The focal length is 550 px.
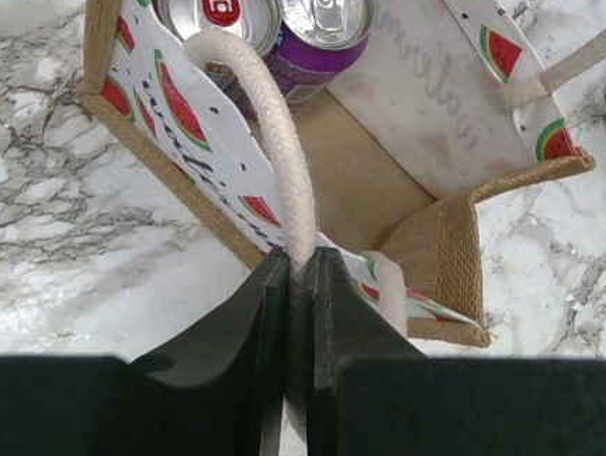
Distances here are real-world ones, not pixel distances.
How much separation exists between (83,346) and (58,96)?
0.14 metres

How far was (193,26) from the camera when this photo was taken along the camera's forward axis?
0.22 m

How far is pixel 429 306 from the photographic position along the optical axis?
0.23 metres

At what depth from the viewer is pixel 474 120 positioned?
1.029 ft

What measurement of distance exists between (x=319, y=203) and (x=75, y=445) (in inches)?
13.26

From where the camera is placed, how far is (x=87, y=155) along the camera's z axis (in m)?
0.33

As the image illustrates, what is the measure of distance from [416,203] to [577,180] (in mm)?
164

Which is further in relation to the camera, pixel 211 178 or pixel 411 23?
pixel 411 23

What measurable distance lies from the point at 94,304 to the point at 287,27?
18.8cm

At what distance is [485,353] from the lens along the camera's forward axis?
1.321ft

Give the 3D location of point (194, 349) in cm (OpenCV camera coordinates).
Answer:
(-1.5, 1.7, 8.1)

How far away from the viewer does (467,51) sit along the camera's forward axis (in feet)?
0.95

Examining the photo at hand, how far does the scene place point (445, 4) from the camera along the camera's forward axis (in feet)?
0.92

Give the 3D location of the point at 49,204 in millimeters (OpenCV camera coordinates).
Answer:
(-143, -14, 318)

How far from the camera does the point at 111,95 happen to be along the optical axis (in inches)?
11.83

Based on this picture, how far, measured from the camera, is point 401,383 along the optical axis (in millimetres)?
35

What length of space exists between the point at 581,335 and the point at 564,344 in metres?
0.02

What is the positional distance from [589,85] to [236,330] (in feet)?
1.61

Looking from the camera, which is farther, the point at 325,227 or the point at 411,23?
the point at 325,227

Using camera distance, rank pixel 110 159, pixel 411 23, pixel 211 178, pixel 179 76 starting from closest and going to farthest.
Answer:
pixel 179 76, pixel 211 178, pixel 411 23, pixel 110 159

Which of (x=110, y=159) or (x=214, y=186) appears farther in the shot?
(x=110, y=159)

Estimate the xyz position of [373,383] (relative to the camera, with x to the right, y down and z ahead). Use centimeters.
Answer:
(0.4, 1.0, 3.5)

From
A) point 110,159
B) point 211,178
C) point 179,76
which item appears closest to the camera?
point 179,76
